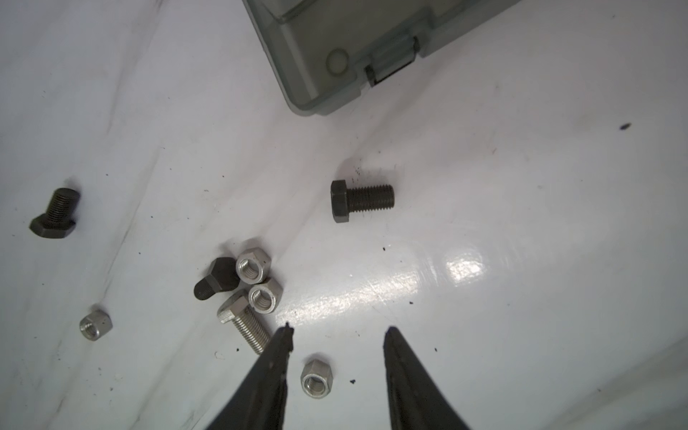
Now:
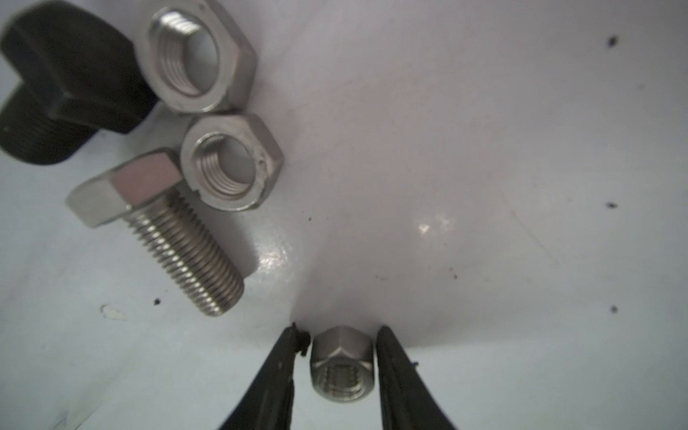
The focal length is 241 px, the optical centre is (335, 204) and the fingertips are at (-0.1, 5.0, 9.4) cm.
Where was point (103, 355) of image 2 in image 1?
[213, 377]
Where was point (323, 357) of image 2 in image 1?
[307, 374]
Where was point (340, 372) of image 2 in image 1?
[314, 382]
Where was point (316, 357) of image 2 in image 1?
[304, 374]
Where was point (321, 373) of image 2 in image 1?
[307, 383]
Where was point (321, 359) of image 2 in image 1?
[306, 375]
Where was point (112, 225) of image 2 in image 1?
[228, 322]
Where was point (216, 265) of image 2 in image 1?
[260, 333]
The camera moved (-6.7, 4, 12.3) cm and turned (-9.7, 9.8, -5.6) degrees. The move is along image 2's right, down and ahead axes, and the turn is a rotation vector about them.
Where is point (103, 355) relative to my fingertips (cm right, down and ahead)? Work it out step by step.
Match in image 1: (213, 377)
Lens distortion: small
Corrected for the turn = (213, 377) rotated by (9.7, -9.8, 5.6) degrees = (157, 322)
Disparity in x = 157 − 103 = 54 px
Pixels from centre = 157 − 335 = -178 px
Depth = (focal length × move right − pixels from centre × move ahead) ÷ disparity = (241 × (-6.7) − (-178) × 12.3) ÷ 54 = (-1614.7 − (-2189.4)) ÷ 54 = 574.7 ÷ 54 = 10.6 cm
Right of the camera ≈ -10.2 cm
Down from the camera ≈ 6.2 cm
From the fingertips = (right, down, depth) − fingertips = (-10.2, 6.2, 10.6) − (-0.1, 5.0, 9.4) = (-10.1, 1.2, 1.2) cm
Between the fingers? no
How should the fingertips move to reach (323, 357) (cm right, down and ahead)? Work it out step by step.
Match in image 1: (307, 374)
Lens distortion: small
Corrected for the turn = (307, 374) rotated by (9.7, -9.8, 5.6) degrees = (255, 319)
Disparity in x = 255 − 323 = -68 px
Pixels from centre = 255 − 335 = -80 px
Depth = (focal length × move right − pixels from centre × move ahead) ÷ disparity = (241 × (-6.7) − (-80) × 12.3) ÷ (-68) = (-1614.7 − (-984)) ÷ (-68) = -630.7 ÷ (-68) = 9.3 cm
Right of the camera ≈ -0.5 cm
Down from the camera ≈ 5.6 cm
From the fingertips = (right, down, depth) − fingertips = (-0.5, 5.6, 9.3) − (-0.1, 5.0, 9.4) = (-0.4, 0.6, -0.1) cm
Between the fingers? yes
